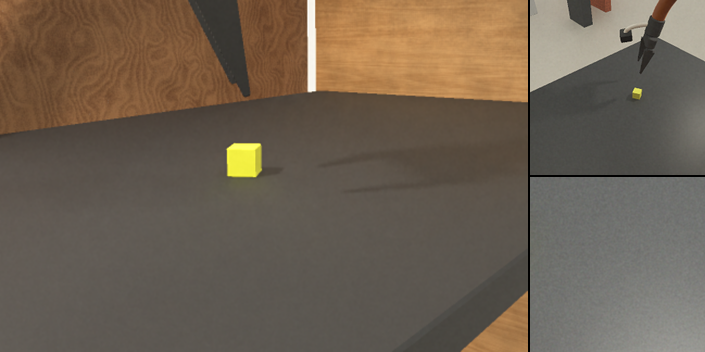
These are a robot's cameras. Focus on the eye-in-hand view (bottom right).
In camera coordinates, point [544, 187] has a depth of 19.2 cm.
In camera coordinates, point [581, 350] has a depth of 21.0 cm.
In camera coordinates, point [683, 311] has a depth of 20.3 cm.
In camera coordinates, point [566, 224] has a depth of 19.5 cm.
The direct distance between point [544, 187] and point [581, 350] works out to 8.5 cm.
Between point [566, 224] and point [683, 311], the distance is 7.3 cm.
